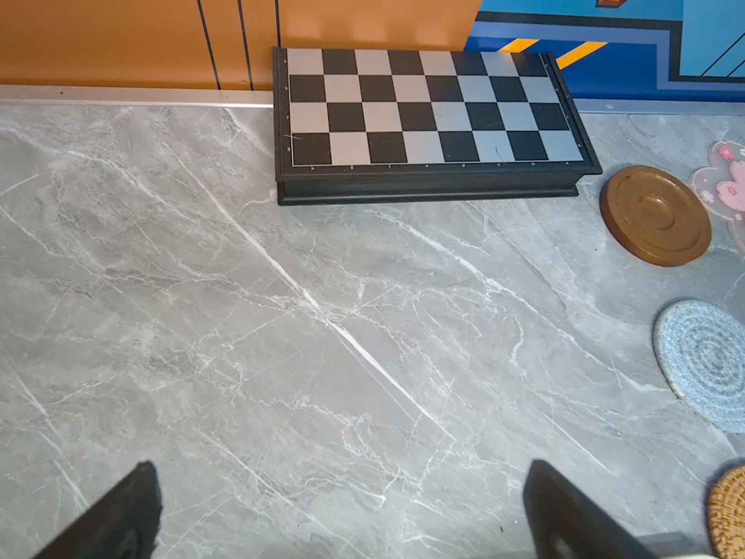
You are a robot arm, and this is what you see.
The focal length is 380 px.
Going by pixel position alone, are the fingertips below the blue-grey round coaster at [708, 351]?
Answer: Yes.
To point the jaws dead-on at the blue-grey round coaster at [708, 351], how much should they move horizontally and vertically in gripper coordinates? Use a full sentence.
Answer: To center the blue-grey round coaster at [708, 351] on the tool axis, the gripper moves 336mm right and 127mm down.
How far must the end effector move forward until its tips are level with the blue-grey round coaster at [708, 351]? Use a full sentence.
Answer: The blue-grey round coaster lies ahead of the gripper tips, along the gripper axis, by 208mm.
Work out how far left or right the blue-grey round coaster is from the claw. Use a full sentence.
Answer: The off-center distance of the blue-grey round coaster from the gripper centerline is 336mm right.
